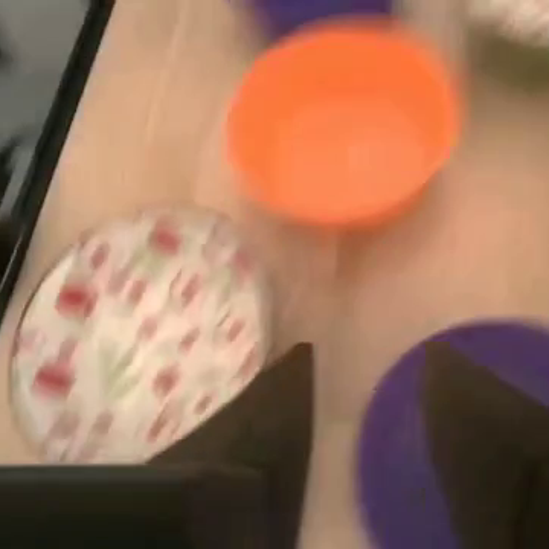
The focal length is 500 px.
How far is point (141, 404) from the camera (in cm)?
23.4
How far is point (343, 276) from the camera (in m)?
0.267
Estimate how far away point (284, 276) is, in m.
0.272
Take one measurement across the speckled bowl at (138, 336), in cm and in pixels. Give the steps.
Real size ≈ 12.5 cm
Edges: (16, 423), (248, 254)
Size in pixels = √((248 − 16)² + (423 − 254)²) = 287 px
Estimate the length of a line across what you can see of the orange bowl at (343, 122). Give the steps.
Real size ≈ 11.7 cm
Edges: (275, 212), (409, 32)
Size in pixels = √((409 − 275)² + (212 − 32)²) = 224 px
